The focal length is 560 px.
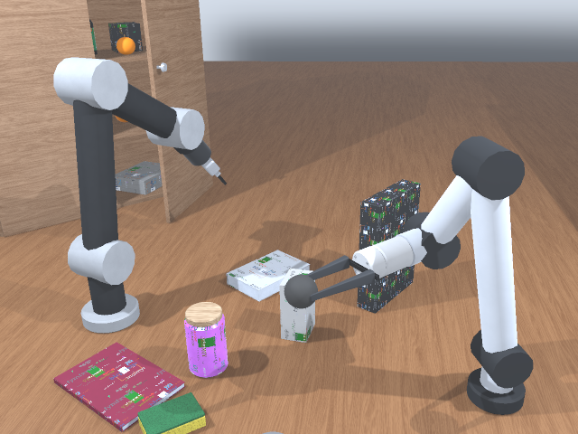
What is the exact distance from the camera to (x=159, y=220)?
6.471 ft

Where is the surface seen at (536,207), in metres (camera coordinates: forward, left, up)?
(2.009, -0.880, 0.034)

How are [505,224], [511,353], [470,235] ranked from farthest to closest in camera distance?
[470,235], [511,353], [505,224]

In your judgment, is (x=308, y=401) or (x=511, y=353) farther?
(x=308, y=401)

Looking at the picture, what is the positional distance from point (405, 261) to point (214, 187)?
135.7cm

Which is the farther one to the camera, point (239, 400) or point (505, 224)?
point (239, 400)

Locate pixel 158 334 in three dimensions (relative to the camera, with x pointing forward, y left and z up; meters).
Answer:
(1.341, 0.310, -0.280)

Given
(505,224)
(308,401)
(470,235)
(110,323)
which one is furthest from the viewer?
(470,235)

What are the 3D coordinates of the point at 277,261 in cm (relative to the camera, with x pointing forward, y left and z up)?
(159.6, 3.2, -12.7)

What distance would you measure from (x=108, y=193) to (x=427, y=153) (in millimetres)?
1735

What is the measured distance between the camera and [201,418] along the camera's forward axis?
1055mm

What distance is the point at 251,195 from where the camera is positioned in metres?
2.172

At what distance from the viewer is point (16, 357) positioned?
1272 mm

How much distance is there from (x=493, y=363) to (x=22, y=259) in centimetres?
137.3

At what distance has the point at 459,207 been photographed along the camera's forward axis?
961 millimetres

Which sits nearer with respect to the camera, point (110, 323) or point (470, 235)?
point (110, 323)

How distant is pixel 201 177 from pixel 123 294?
0.859 meters

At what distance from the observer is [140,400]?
3.662 ft

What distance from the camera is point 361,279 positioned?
0.961 metres

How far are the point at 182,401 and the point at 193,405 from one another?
0.025 metres

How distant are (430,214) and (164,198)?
1.107m

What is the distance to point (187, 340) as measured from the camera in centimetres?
117.3

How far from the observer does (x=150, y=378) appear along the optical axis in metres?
1.178
